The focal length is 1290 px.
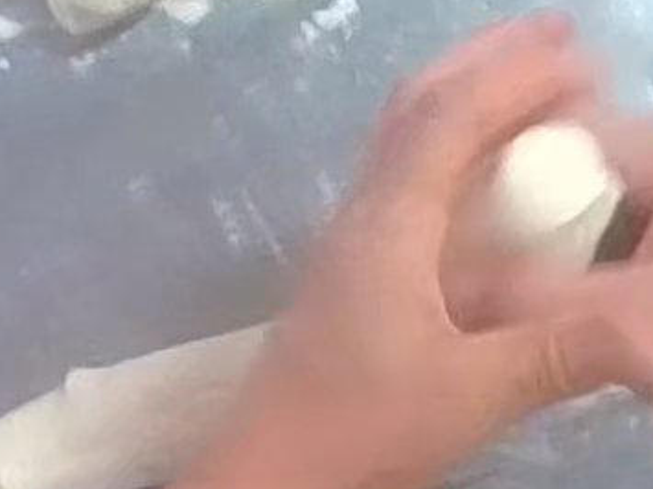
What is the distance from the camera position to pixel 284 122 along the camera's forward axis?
1.651ft

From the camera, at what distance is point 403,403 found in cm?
31.5

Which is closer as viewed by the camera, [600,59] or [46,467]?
[46,467]

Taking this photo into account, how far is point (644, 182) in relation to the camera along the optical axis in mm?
344

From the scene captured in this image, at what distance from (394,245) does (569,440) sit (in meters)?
0.223

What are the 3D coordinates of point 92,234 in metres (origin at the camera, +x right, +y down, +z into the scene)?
(-0.091, -0.004, 0.499)

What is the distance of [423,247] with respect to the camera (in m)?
0.320

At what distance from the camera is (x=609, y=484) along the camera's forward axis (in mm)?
518

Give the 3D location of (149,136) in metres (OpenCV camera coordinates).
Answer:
(-0.069, -0.042, 0.499)

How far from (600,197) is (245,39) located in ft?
0.670

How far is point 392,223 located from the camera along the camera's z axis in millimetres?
320

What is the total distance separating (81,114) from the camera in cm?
49.5

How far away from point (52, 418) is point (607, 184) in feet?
0.752

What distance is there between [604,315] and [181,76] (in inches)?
9.91

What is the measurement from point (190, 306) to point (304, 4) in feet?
0.411

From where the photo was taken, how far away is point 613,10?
50.9 cm

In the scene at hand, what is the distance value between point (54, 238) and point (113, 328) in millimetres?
42

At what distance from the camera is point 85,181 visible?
0.498m

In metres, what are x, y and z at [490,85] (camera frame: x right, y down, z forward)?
(0.041, -0.040, 0.324)
